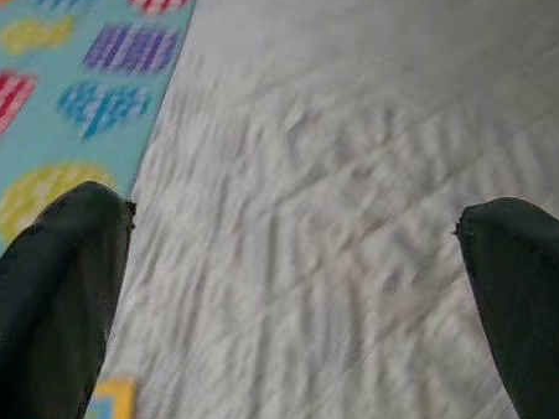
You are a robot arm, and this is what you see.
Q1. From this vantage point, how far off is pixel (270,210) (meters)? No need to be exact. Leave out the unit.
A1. 0.58

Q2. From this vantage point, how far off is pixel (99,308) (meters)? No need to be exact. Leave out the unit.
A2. 0.08

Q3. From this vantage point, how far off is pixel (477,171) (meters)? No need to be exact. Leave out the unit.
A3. 0.66

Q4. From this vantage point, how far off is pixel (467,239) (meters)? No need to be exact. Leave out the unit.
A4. 0.10

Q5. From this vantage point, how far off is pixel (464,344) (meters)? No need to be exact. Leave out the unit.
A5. 0.49

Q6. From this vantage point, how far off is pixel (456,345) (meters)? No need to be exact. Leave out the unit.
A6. 0.49

